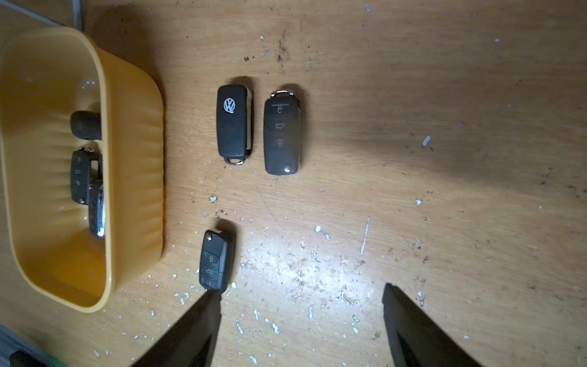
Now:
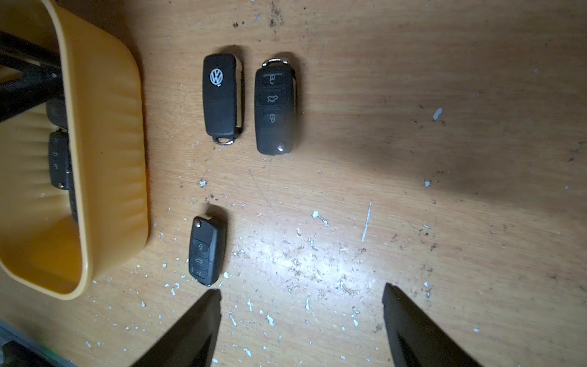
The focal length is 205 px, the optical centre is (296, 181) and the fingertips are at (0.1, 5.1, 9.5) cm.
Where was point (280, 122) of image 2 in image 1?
[287, 146]
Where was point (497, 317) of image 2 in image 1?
[484, 325]
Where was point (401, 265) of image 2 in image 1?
[397, 276]
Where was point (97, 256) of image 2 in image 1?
[119, 270]
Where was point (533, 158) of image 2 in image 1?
[510, 181]
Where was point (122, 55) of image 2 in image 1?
[152, 89]
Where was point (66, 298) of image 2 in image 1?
[87, 310]
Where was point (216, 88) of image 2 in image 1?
[229, 115]
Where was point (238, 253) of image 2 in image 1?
[246, 264]
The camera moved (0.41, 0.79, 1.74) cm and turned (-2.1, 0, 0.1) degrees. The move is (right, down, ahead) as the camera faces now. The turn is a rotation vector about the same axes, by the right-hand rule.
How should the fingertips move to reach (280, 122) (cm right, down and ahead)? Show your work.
In image 1: (287, 146)
Lens distortion: small
Corrected for the turn = (287, 146) rotated by (2.1, 0, -0.1) degrees = (287, 138)
Parallax in y = 138 − 122 = 16 px
Pixels from centre = 138 − 181 = -43 px
Depth = (focal length × move down − pixels from centre × move ahead) ÷ parallax = (205 × 0.79 − (-43) × 1.74) ÷ 16 = (161.95 − (-74.82)) ÷ 16 = 236.77 ÷ 16 = 14.8 cm
Right of the camera ≈ -1.1 cm
Down from the camera ≈ -4.0 cm
From the fingertips = (right, down, depth) − fingertips = (-1.1, -4.0, 14.8) − (0.1, 5.1, 9.5) = (-1.2, -9.1, 5.3) cm
Between the fingers? no
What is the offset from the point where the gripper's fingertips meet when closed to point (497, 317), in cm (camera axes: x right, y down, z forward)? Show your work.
In image 1: (484, 325)
Lens distortion: small
Corrected for the turn = (484, 325) rotated by (2.1, 0, -0.1) degrees = (480, 314)
Parallax in x = 480 − 497 = -17 px
Pixels from centre = 480 − 296 = 184 px
Depth = (focal length × move right − pixels from centre × move ahead) ÷ parallax = (205 × 0.41 − 184 × 1.74) ÷ (-17) = (84.05 − 320.16) ÷ (-17) = -236.11 ÷ (-17) = 13.9 cm
Right of the camera ≈ 13.6 cm
Down from the camera ≈ 8.6 cm
From the fingertips = (right, down, depth) − fingertips = (13.6, 8.6, 13.9) − (0.1, 5.1, 9.5) = (13.5, 3.5, 4.4) cm
Between the fingers? no
